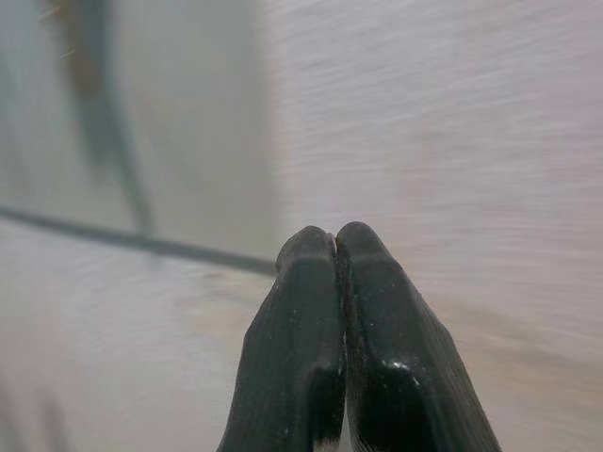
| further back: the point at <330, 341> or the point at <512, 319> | point at <512, 319> |
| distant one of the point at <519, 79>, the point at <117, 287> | point at <117, 287> |
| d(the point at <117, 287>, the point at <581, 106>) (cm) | 19.1 |
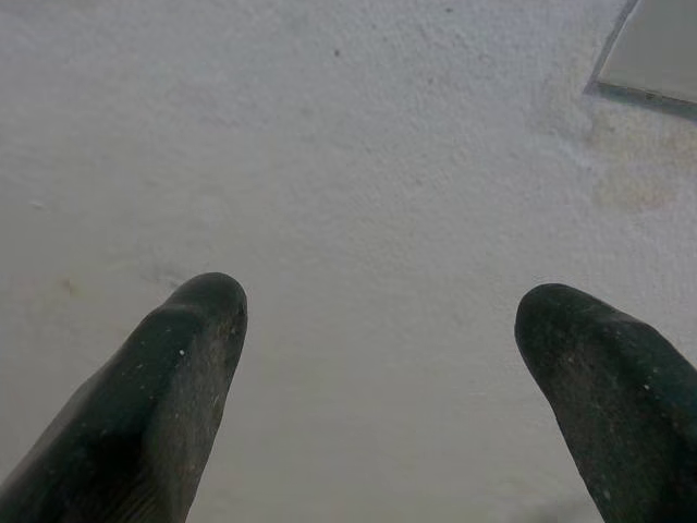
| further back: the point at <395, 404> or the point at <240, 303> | point at <395, 404> |
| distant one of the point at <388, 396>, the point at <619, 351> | point at <388, 396> |
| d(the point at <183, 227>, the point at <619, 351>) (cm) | 22.5 |
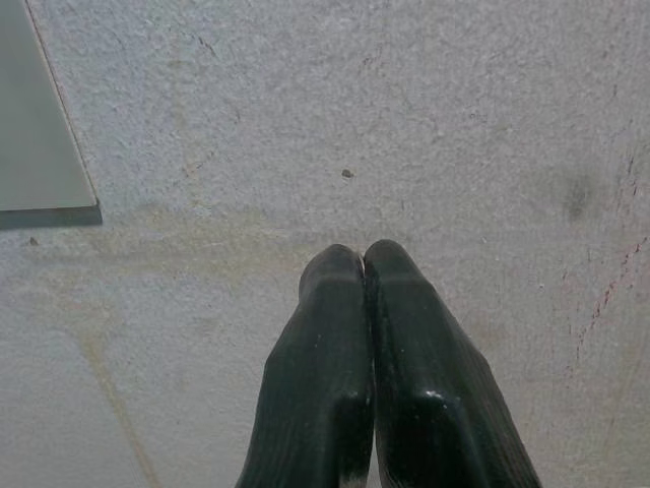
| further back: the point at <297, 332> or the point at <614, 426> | point at <614, 426> |
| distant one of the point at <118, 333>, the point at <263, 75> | point at <118, 333> |
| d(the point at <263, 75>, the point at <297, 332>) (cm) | 9.0 |
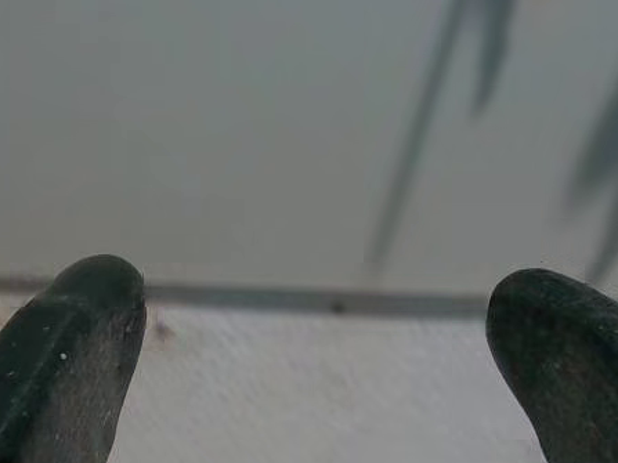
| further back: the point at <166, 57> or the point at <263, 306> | point at <263, 306> |
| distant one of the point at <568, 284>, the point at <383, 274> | point at <383, 274> |
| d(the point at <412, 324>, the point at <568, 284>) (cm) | 8.6 |
